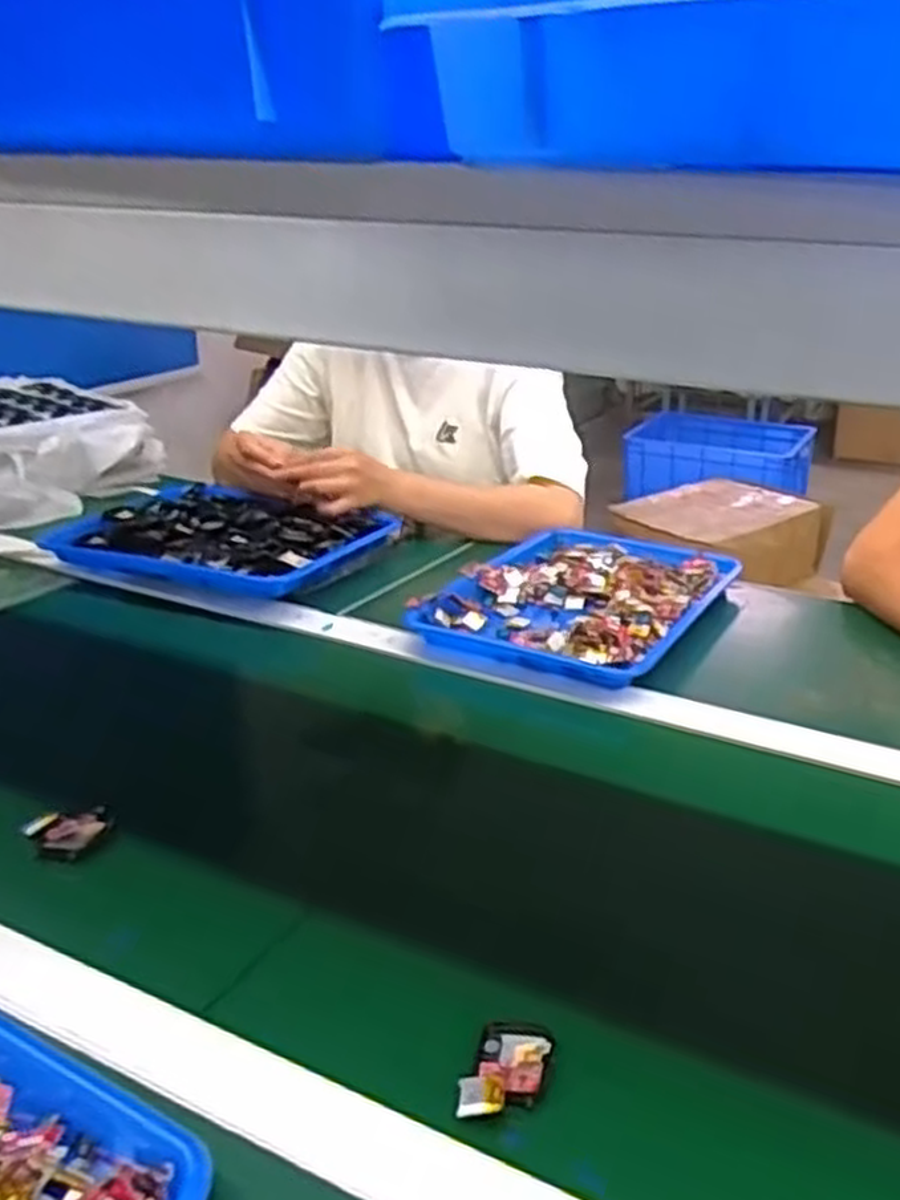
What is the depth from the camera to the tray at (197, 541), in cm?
110.6
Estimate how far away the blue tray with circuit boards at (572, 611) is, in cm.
100.4
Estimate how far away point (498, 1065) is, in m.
0.476
